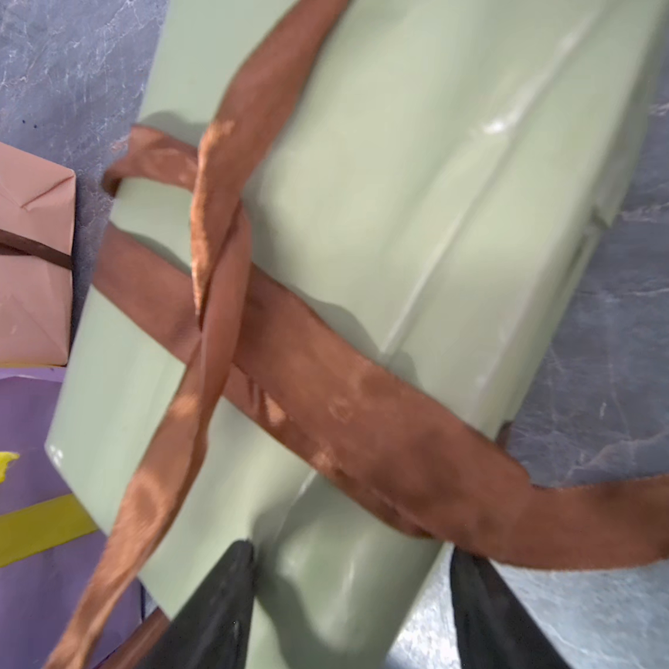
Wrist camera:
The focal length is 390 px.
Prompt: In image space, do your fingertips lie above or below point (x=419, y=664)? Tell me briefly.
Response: In the photo, the fingertips are above point (x=419, y=664).

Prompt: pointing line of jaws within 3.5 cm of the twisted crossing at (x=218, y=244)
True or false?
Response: false

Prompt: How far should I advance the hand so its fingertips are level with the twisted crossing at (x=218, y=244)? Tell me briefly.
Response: The approach depth from the fingertips to the twisted crossing at (x=218, y=244) is about 2.2 cm.

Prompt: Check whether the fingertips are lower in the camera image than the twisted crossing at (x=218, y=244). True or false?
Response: True.

